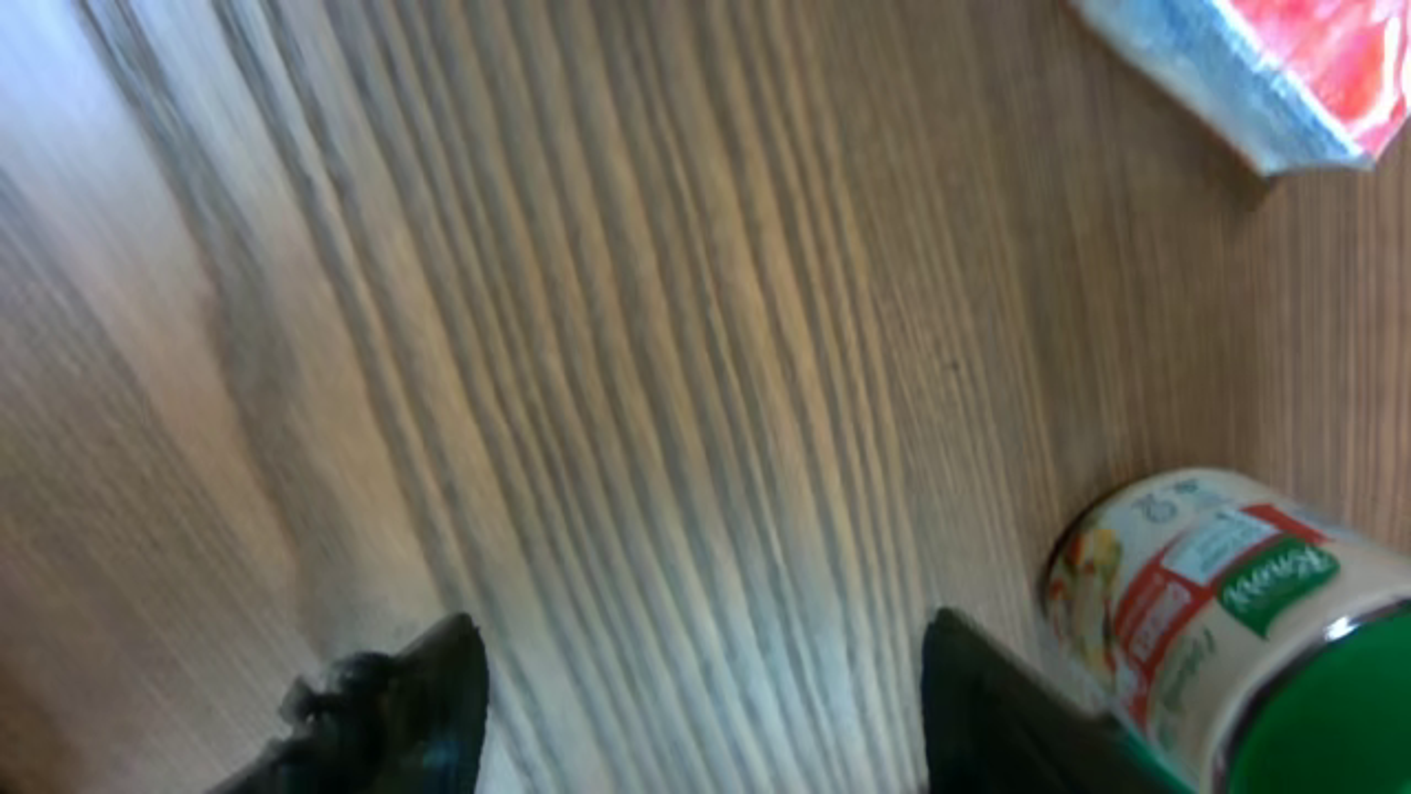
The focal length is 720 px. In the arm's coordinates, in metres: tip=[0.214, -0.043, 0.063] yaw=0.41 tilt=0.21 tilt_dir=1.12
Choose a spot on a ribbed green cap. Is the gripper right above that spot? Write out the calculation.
Ribbed green cap: pixel (1326, 746)
Spot straight below the gripper: (653, 448)
Gap right in the picture ~ 0.106 m
Gap up in the picture ~ -0.030 m
Picture right, in the arm's axes = (cos(yaw), sin(yaw)) = (cos(0.41), sin(0.41)) = (0.917, 0.399)
Picture up, in the arm's axes = (-sin(yaw), cos(yaw)) = (-0.399, 0.917)
Move = gap right * picture right + gap up * picture up = 0.106 * (0.917, 0.399) + (-0.030) * (-0.399, 0.917) = (0.109, 0.015) m
Target = tip + move = (0.214, -0.043) + (0.109, 0.015) = (0.323, -0.028) m
Length of the move = sqrt(0.109**2 + 0.015**2) = 0.110 m
Lined up (within 0.02 m)? 0.110 >= 0.02, so no
